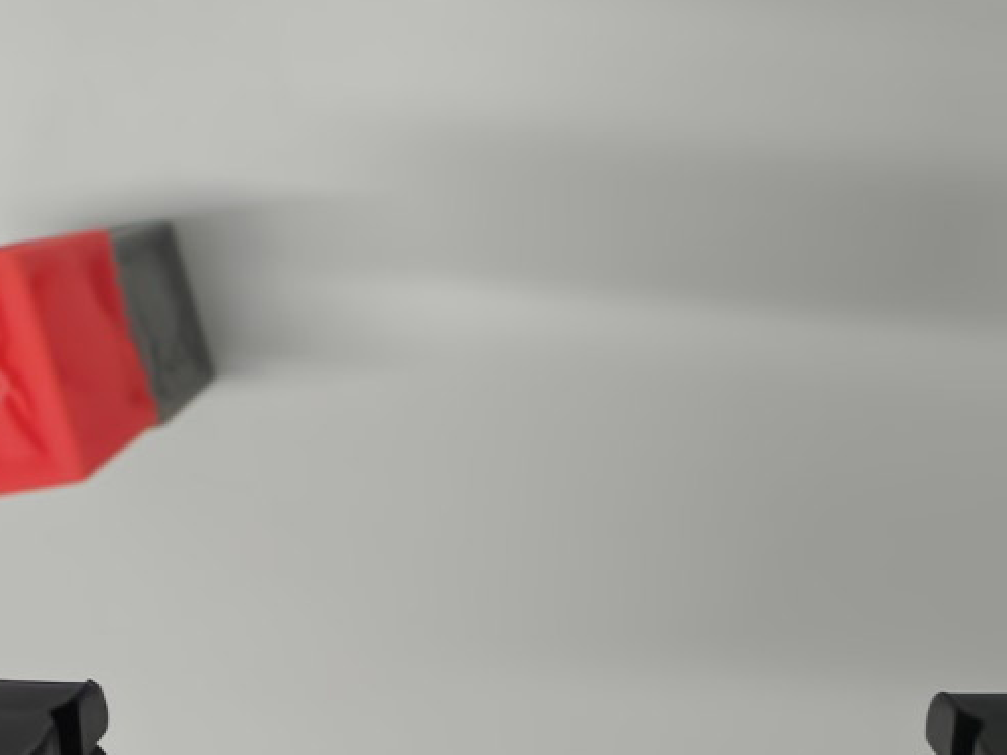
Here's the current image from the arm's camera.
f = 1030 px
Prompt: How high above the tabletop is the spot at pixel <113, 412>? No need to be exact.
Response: 3 inches.

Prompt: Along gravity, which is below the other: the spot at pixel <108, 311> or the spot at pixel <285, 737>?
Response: The spot at pixel <285, 737>.

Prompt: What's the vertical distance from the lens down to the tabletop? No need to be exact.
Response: 13 inches.

